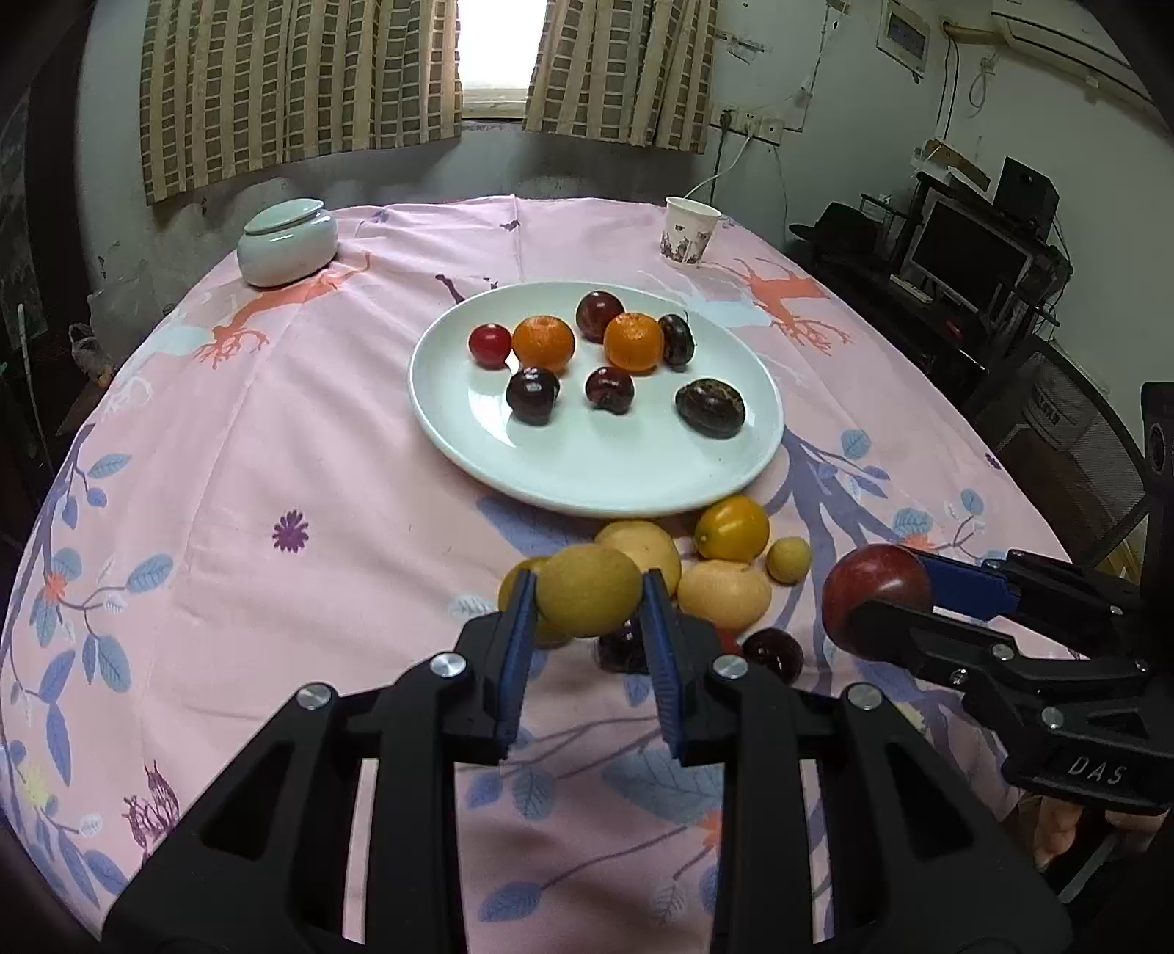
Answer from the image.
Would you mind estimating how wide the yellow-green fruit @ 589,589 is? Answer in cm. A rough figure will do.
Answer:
about 3 cm
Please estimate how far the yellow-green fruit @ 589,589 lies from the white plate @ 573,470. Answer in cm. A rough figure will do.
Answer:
about 16 cm
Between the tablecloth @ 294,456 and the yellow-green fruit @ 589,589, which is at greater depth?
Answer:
the tablecloth
